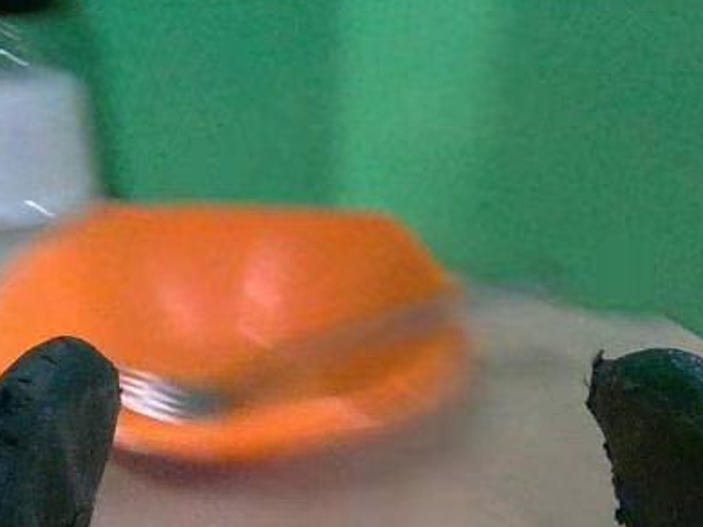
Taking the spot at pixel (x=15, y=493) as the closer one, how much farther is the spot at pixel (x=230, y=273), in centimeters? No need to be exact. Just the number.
28
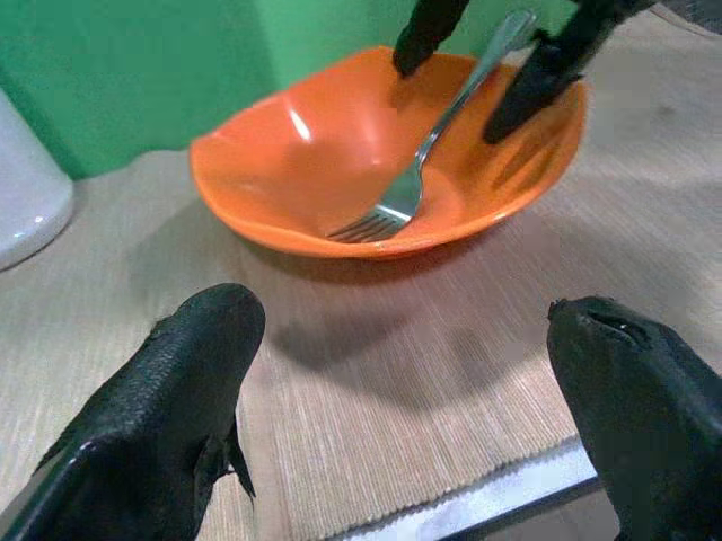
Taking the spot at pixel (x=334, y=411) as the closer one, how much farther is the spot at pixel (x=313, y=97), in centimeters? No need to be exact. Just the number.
11
